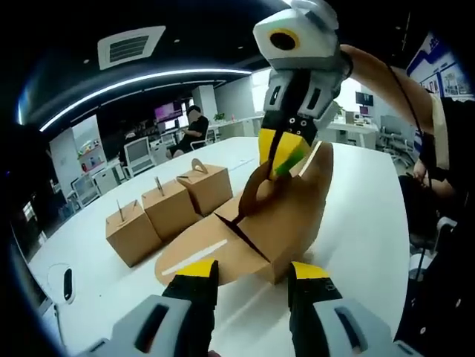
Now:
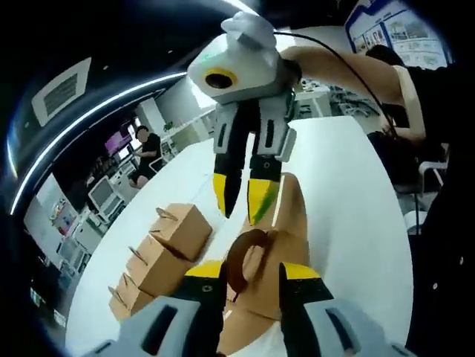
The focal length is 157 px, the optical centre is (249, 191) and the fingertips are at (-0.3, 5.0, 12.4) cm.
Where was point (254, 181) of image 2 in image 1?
[288, 134]
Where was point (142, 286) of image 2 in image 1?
[148, 210]
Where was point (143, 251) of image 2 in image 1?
[165, 186]
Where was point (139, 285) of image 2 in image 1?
[147, 208]
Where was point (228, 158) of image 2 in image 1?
[279, 117]
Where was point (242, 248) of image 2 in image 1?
[261, 176]
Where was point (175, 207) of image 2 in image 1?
[208, 166]
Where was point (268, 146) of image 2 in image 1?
[309, 108]
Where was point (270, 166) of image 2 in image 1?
[306, 126]
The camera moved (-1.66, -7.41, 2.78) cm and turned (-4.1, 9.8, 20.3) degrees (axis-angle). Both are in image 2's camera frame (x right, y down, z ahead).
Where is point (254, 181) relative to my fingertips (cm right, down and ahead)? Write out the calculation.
In image 1: (288, 134)
Lens distortion: small
Corrected for the turn = (288, 134) rotated by (4.1, -9.8, -20.3) degrees = (237, 117)
Shift in y = 117 − 181 = -64 px
Pixels from centre = 117 − 191 = -74 px
Depth = (focal length × move down − pixels from centre × move ahead) ÷ shift = (157 × (-7.41) − (-74) × 2.78) ÷ (-64) = (-1163.37 − (-205.72)) ÷ (-64) = -957.65 ÷ (-64) = 15.0 cm
Right of the camera = (x − centre x) × depth ÷ focal length = (254 − 249) × 15.0 ÷ 157 = 0.5 cm
Down from the camera = (y − centre y) × depth ÷ focal length = (181 − 191) × 15.0 ÷ 157 = -1.0 cm
Offset = (right, down, depth) − fingertips = (0.5, -1.0, 15.0) − (-0.3, 5.0, 12.4) = (0.8, -6.0, 2.6) cm
Is that point where the fingertips would close? no
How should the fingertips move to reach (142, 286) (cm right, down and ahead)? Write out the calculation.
In image 1: (148, 210)
Lens distortion: too large to triangulate
Depth ≈ 18.7 cm
Right of the camera ≈ -18.6 cm
Down from the camera ≈ 16.5 cm
Offset = (right, down, depth) − fingertips = (-18.6, 16.5, 18.7) − (-0.3, 5.0, 12.4) = (-18.3, 11.5, 6.3) cm
Is that point where the fingertips would close? no
